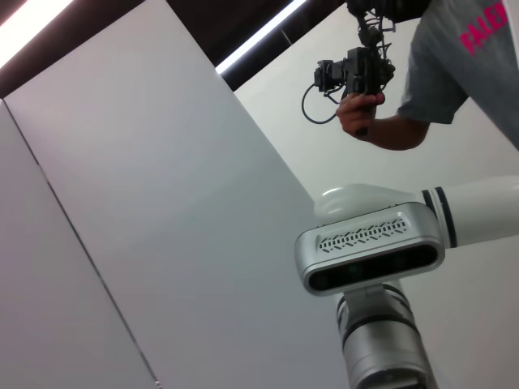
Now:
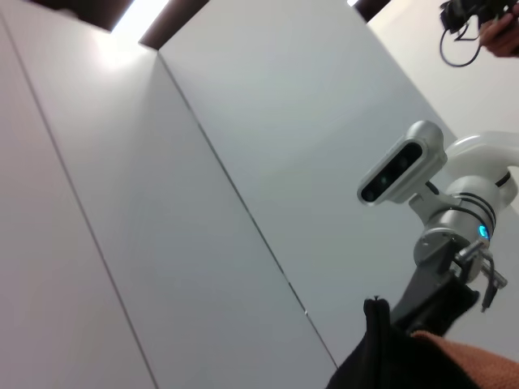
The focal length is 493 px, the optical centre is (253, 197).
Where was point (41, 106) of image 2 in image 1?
out of view
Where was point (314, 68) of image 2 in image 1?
[183, 132]
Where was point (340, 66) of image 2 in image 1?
[210, 132]
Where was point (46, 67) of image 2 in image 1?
out of view
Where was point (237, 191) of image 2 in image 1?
[91, 261]
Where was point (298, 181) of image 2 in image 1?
[163, 249]
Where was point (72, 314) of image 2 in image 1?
out of view
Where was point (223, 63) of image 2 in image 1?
[81, 118]
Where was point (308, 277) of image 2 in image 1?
[172, 359]
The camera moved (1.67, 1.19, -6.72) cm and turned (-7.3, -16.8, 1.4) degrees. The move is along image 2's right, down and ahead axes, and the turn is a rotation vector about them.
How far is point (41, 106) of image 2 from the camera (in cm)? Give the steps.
Same point in image 1: out of view, so can't triangulate
Estimated depth ≈ 72.6 cm
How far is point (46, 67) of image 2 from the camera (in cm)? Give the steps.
Same point in image 1: out of view, so can't triangulate
Estimated depth ≈ 79.0 cm
